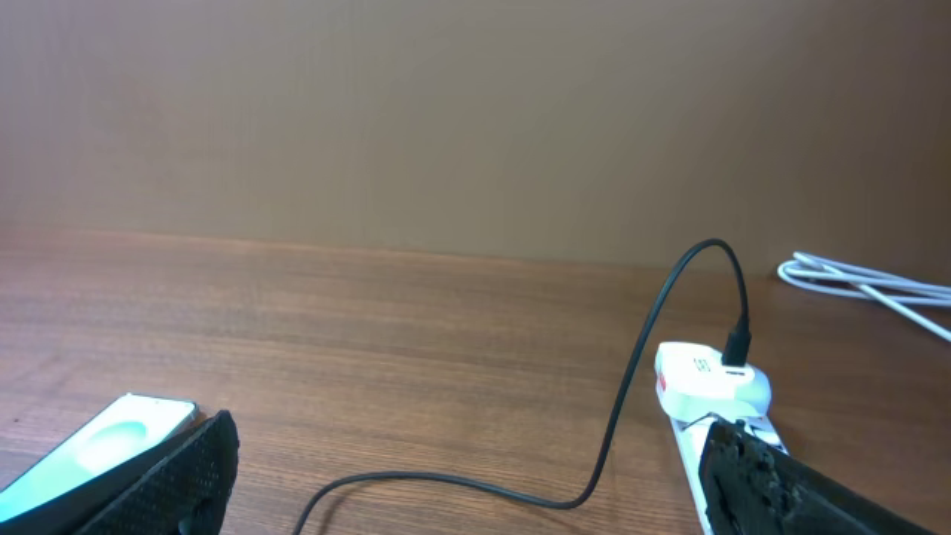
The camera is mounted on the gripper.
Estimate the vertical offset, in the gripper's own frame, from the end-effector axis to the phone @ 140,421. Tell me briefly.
Move the gripper 0.174 meters down.
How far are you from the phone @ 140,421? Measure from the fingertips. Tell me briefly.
Distance is 0.354 meters.
